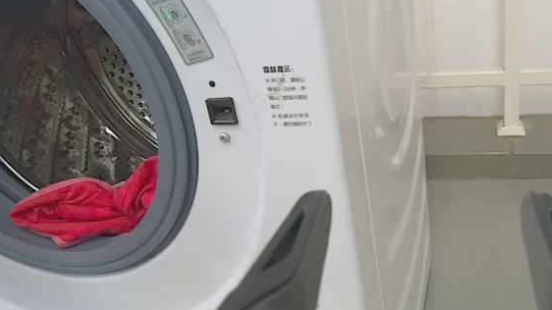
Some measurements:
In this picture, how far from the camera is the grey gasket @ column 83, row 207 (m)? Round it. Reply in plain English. That's 0.57m.
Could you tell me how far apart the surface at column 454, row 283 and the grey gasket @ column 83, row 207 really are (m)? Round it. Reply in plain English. Straight line: 0.54m.
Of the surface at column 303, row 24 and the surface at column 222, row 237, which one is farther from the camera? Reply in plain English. The surface at column 222, row 237 is further away.
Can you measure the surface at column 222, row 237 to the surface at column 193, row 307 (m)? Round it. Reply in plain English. The distance is about 0.09m.
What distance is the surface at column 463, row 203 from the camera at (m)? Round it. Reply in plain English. Roughly 0.95m.
